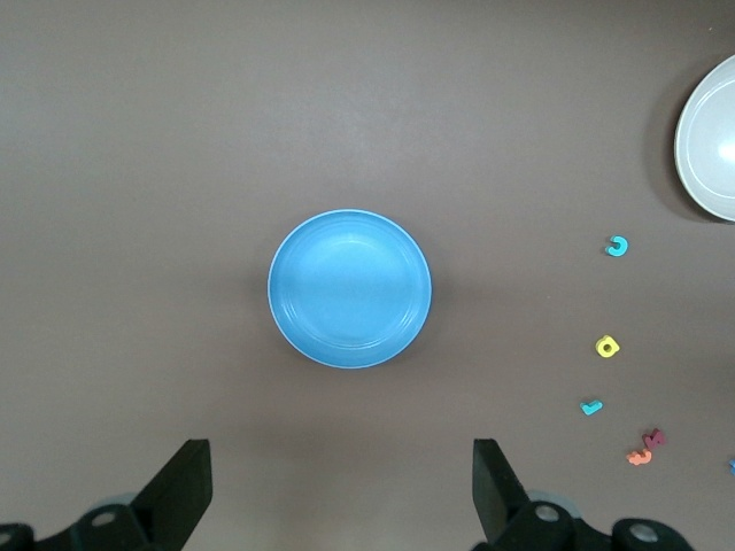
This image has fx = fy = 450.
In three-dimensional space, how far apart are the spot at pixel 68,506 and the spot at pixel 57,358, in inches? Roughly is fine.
9 in
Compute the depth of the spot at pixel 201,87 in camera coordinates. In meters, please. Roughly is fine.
0.52 m
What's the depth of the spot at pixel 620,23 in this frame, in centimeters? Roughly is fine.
51 cm
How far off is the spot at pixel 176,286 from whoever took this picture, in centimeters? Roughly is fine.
56 cm
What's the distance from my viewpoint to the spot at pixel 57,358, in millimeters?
579 mm
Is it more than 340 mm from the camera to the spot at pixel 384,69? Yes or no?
Yes
